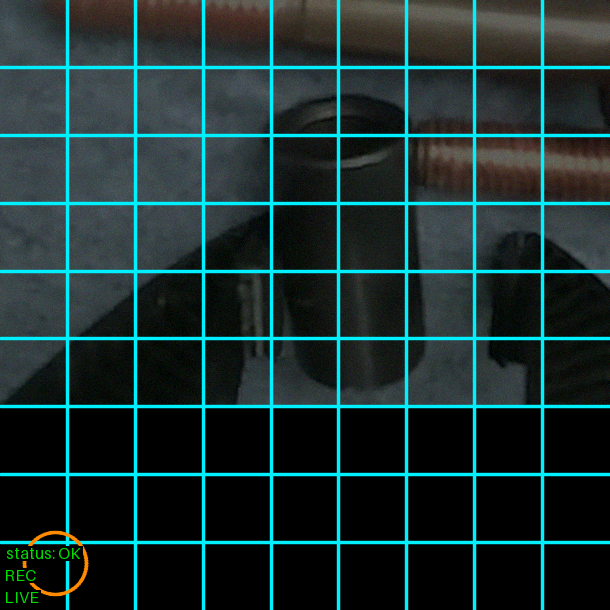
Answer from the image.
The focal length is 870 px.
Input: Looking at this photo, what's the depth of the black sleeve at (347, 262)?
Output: About 9.9 centimetres
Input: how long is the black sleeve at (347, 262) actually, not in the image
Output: About 3.6 centimetres
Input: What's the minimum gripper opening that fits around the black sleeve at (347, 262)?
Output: About 1.7 centimetres
